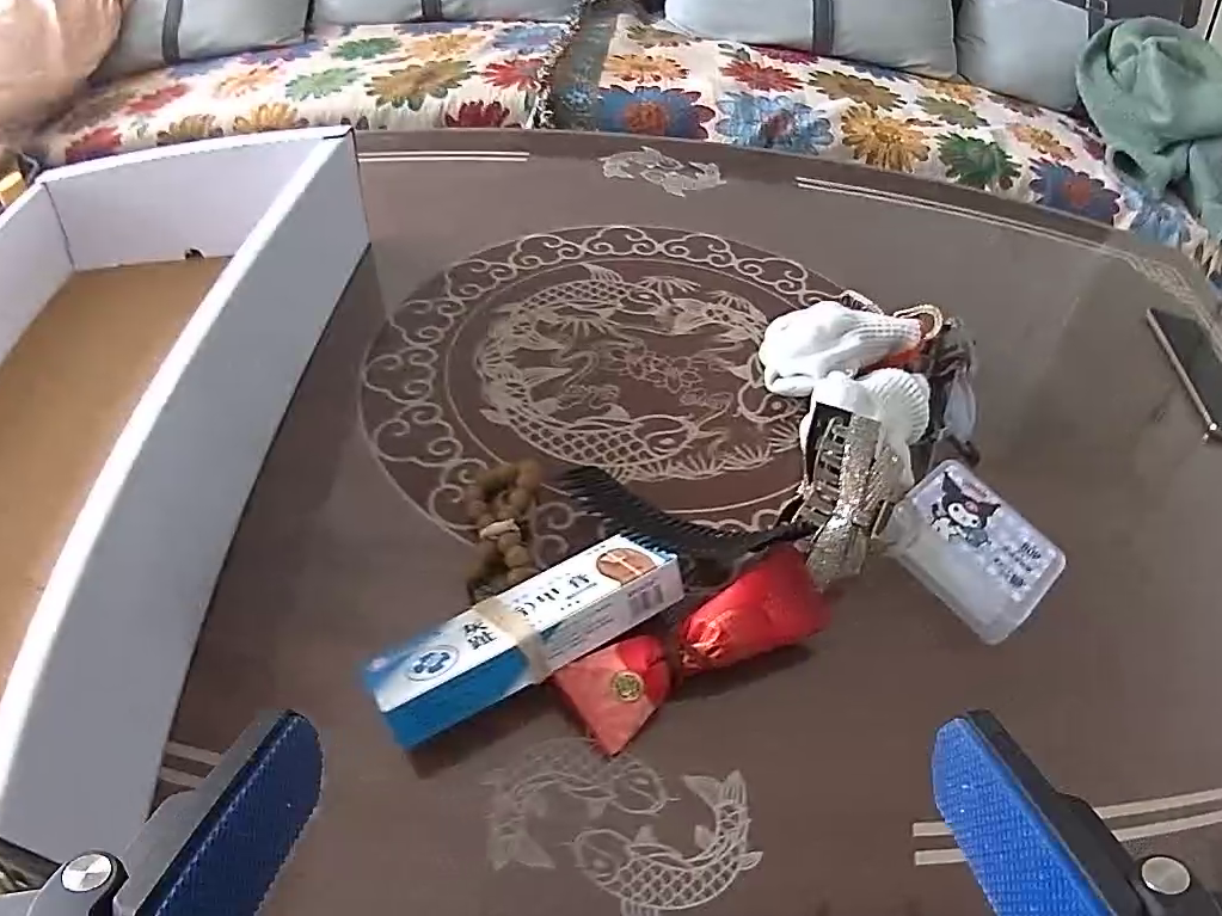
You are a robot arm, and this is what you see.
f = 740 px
Tell me how wide the red packet seen at <615, 687> is. Report lengths in centimeters.
Answer: I'd estimate 4.6 centimeters.
What's the straight distance from the red packet seen at <615, 687> over to the white box seen at <98, 563> in centimeters?
Answer: ~21.8 centimeters
